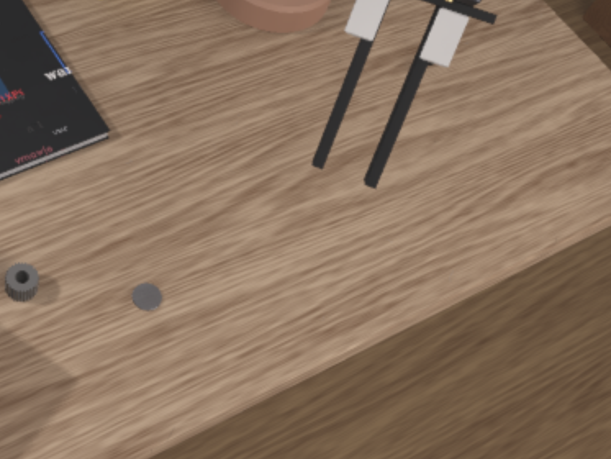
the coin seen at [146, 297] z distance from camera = 657 mm.
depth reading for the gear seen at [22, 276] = 626 mm.
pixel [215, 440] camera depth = 1365 mm.
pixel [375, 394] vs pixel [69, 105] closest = Pixel [69, 105].
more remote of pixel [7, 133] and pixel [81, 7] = Pixel [81, 7].
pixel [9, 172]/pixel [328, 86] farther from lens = Pixel [328, 86].
